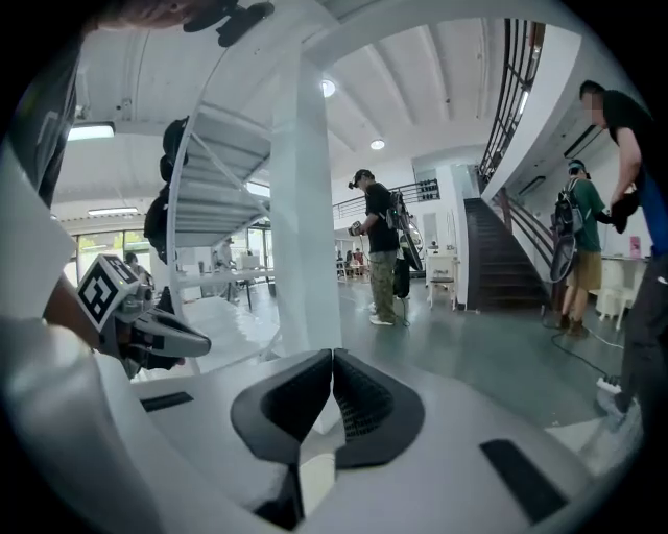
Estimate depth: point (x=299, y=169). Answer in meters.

0.62 metres

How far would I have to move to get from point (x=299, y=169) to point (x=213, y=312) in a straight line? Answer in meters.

1.51 metres

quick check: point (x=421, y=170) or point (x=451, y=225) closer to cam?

point (x=451, y=225)

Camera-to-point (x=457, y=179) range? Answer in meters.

1.70 metres

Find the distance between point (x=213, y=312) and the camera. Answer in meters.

1.28 metres

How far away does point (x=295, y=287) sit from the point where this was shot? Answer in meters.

0.66 metres

